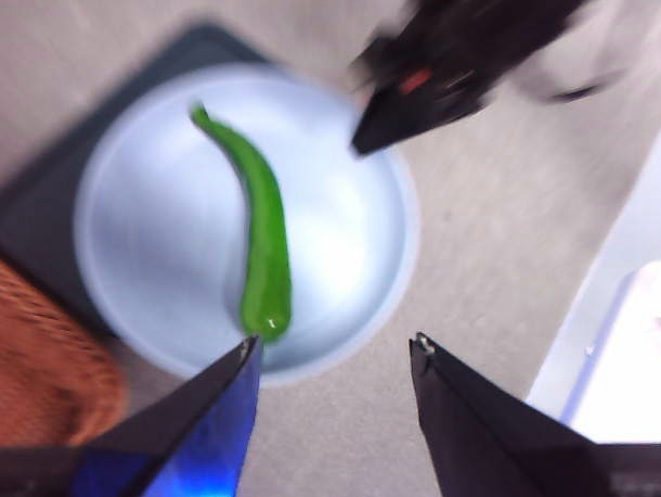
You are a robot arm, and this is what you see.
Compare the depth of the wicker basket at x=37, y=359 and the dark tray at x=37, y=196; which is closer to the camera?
wicker basket

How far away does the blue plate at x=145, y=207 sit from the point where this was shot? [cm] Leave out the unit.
37

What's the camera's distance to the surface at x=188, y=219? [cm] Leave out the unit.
37

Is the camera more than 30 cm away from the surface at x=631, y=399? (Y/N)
Y

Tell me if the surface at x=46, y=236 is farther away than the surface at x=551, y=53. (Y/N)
N

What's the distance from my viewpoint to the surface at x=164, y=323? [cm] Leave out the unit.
34

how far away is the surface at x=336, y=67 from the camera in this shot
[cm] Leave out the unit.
47

